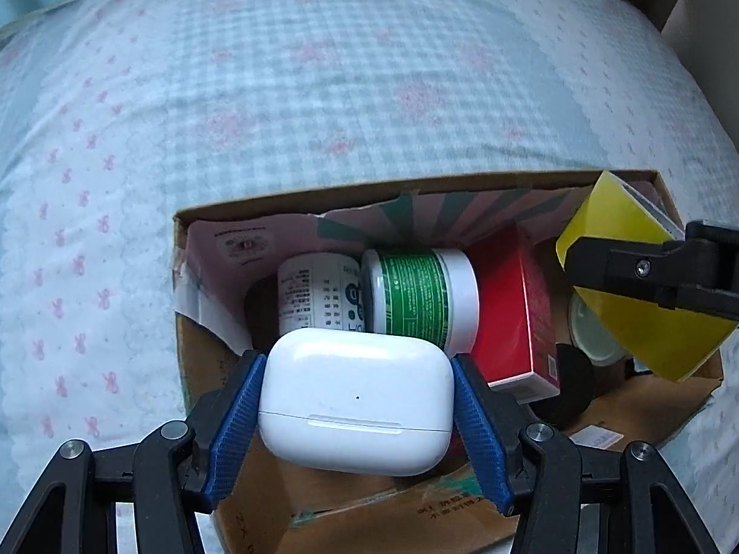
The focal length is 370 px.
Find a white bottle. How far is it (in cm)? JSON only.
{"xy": [315, 292], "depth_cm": 18.4}
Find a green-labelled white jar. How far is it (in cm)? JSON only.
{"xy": [422, 296], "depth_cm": 17.3}
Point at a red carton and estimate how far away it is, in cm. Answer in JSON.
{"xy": [515, 312], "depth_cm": 17.9}
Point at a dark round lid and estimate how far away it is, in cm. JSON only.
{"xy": [576, 385], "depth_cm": 18.9}
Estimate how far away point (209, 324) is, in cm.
14.7
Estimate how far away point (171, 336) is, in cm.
20.9
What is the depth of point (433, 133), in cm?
28.0
